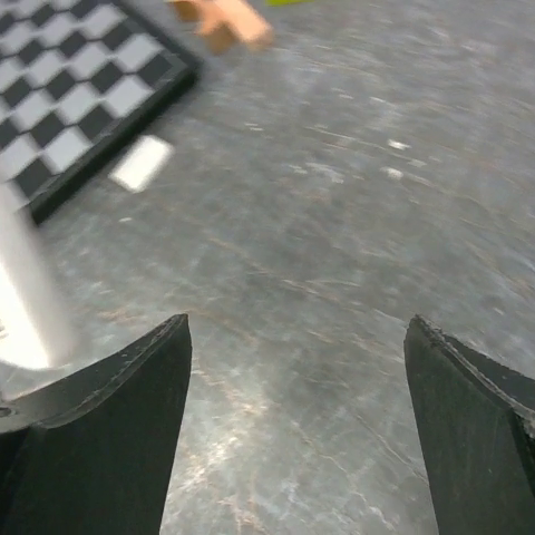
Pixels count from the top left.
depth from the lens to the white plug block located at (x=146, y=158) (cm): 41.5
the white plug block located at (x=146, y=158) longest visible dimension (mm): 52
